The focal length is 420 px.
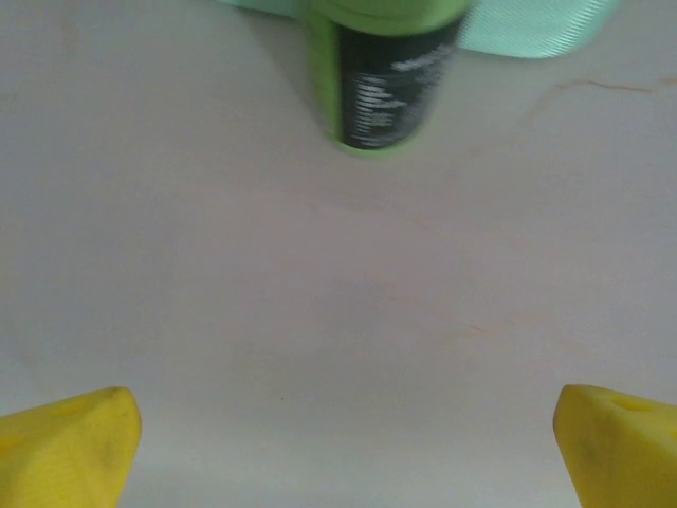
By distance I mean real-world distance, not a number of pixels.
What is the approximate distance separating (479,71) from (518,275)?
89 mm

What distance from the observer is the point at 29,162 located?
0.177 m

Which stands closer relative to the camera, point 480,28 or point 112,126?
point 480,28

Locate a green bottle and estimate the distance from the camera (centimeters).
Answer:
(386, 74), 11.2 centimeters

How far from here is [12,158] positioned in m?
0.178

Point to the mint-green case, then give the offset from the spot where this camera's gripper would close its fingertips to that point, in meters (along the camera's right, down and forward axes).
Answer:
(528,26), offset (0.070, -0.121, 0.063)

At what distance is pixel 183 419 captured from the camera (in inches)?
6.45

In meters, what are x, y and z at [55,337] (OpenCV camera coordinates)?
(-0.116, 0.034, 0.168)

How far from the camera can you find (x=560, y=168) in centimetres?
17.4

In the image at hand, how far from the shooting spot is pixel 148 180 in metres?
0.175

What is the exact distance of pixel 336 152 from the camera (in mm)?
176

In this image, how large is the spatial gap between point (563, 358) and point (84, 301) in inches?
7.70

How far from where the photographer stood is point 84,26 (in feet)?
0.607

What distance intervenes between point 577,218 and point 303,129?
120mm

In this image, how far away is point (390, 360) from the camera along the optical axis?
0.542 ft

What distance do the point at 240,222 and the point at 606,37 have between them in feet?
0.585

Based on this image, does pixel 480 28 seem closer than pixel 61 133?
Yes

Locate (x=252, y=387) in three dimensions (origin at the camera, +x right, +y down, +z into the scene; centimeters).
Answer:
(-3.4, 5.3, 16.5)
